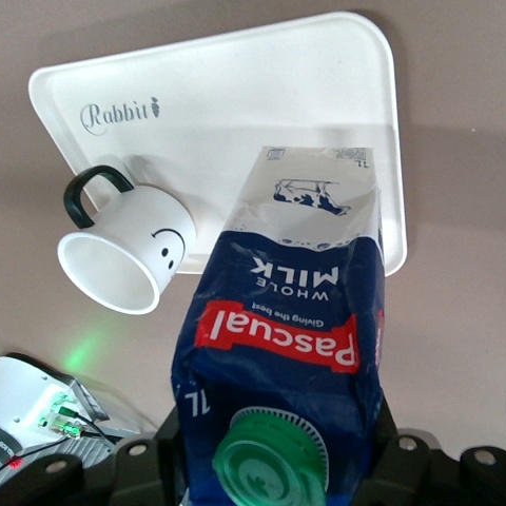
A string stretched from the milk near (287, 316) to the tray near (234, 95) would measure 228mm.
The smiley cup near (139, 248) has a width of 101mm.
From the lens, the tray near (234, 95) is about 309mm away.
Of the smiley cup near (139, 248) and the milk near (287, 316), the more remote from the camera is the smiley cup.
